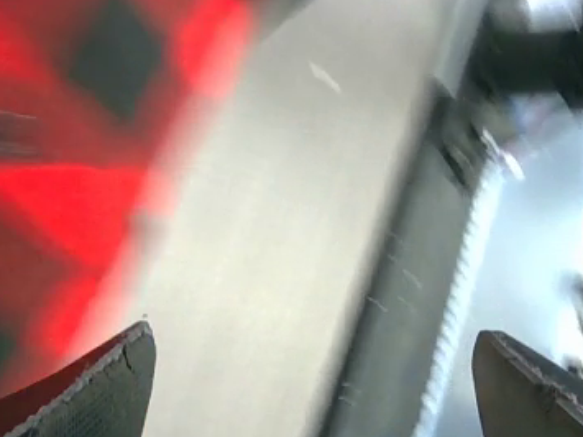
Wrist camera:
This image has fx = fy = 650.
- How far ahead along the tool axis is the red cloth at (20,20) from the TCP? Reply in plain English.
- The red cloth at (20,20): 6.8 centimetres.
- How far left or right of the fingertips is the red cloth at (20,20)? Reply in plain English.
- For the red cloth at (20,20): 7.5 centimetres left.
